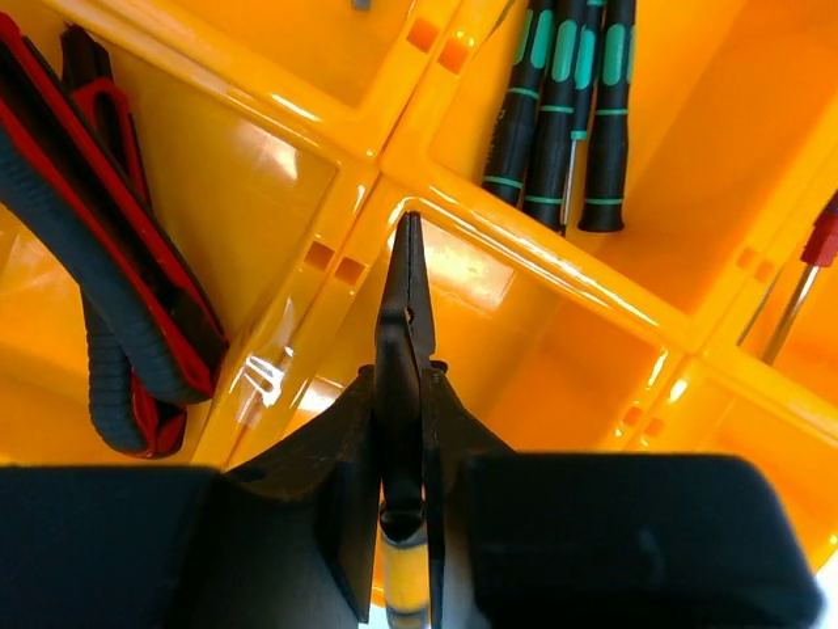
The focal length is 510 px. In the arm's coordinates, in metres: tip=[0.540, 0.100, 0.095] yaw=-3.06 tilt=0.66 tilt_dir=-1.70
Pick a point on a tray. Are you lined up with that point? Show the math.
Tray: at (561, 258)
Spot straight below the gripper: (402, 378)
Gap right in the image ≈ 0.049 m
Gap up in the image ≈ 0.033 m
Image right, in the arm's axes = (cos(yaw), sin(yaw)) = (cos(-3.06), sin(-3.06)) = (-0.997, -0.082)
Image up, in the arm's axes = (-sin(yaw), cos(yaw)) = (0.082, -0.997)
Move = gap right * image right + gap up * image up = 0.049 * (-0.997, -0.082) + 0.033 * (0.082, -0.997) = (-0.046, -0.037) m
Goal = tip + move = (0.540, 0.100) + (-0.046, -0.037) = (0.494, 0.063) m
Length of the move = sqrt((-0.046)^2 + (-0.037)^2) = 0.059 m
Lined up (within 0.02 m)? 0.059 >= 0.02, so no
